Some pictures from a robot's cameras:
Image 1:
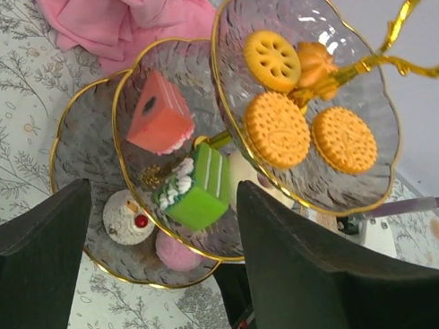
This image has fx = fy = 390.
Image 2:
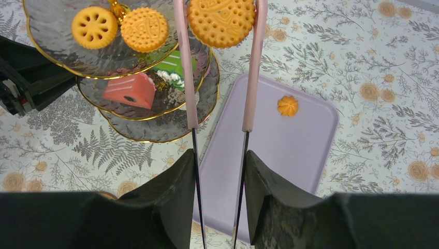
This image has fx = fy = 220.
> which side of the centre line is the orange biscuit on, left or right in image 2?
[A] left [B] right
[A] left
